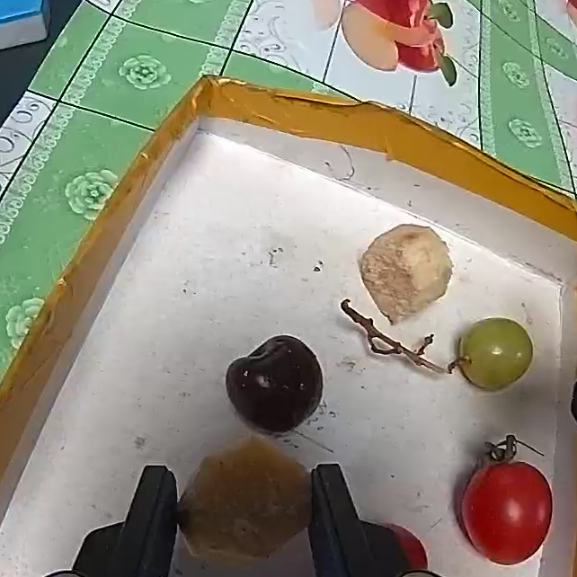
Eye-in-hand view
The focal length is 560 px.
Q1. To approach the dark cherry at 274,384 from the side facing the cherry tomato at 506,511, do I come in from the left or right, in the camera view?
A1. right

Q2. Hooking the cherry tomato at 506,511 and towing it rightward across the picture would take it which way, toward the centre or away from the centre?
A2. away from the centre

Q3. If y coordinates were measured upward from the bottom edge of the photo, which of the dark cherry at 274,384 or the cherry tomato at 506,511 would have the larger y?
A3. the dark cherry

